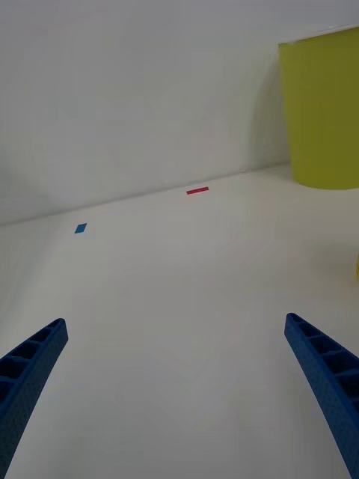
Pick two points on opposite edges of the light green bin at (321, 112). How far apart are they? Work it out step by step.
Real size ≈ 22.5 cm
Edges: (318, 36), (318, 188)
Apparent size = 188 - 36 = 152 px
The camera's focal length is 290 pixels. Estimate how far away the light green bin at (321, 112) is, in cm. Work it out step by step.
Depth = focal length · real size / apparent size = 290 · 22.5 / 152 = 42.9 cm
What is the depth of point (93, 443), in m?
0.224
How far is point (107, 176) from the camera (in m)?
0.620
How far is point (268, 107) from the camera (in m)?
0.568
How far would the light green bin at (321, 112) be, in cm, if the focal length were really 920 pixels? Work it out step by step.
Depth = focal length · real size / apparent size = 920 · 22.5 / 152 = 136.2 cm
